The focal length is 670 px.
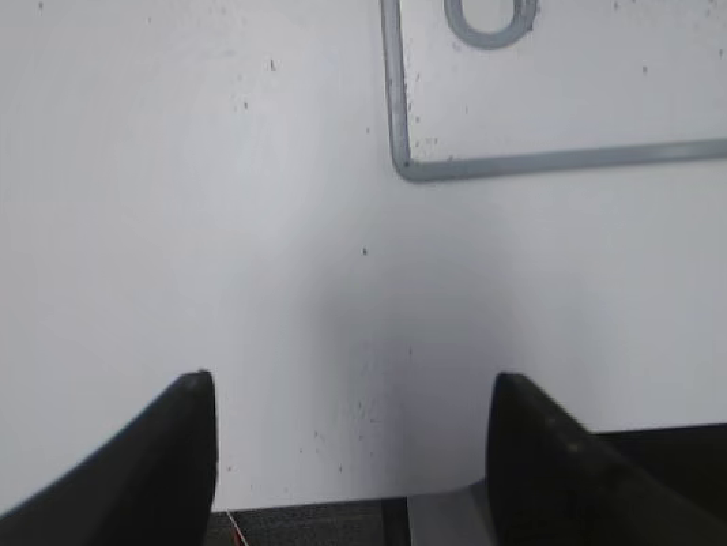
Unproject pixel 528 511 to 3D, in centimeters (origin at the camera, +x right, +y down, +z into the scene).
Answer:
(2.5, 3.6, 10.5)

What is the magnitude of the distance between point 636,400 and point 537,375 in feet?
0.157

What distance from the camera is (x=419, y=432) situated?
1.060ft

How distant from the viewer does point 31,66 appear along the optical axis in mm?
297

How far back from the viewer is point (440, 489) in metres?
0.327

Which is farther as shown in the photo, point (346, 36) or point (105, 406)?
point (105, 406)

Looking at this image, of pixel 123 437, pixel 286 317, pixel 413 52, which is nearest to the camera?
pixel 123 437

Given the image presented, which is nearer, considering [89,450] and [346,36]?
[346,36]

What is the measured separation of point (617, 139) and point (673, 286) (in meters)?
0.074

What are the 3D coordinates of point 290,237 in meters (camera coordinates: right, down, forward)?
(-0.034, -0.017, 0.310)

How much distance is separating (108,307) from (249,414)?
8.4 centimetres

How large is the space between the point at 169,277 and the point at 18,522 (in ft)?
0.804

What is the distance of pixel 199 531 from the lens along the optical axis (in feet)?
0.386

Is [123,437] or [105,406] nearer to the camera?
[123,437]

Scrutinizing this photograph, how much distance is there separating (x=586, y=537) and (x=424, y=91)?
239 millimetres

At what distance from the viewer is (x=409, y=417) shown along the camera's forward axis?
322 millimetres

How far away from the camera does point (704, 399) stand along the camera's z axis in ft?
1.061

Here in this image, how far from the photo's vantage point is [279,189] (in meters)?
0.307

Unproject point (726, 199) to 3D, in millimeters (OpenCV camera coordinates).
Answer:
(165, -34, 312)

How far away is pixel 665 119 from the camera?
30.0cm

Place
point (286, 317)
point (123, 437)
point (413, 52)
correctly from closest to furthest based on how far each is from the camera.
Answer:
point (123, 437), point (413, 52), point (286, 317)

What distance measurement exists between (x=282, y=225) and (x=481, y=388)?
4.78 inches

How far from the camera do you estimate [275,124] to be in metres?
0.303
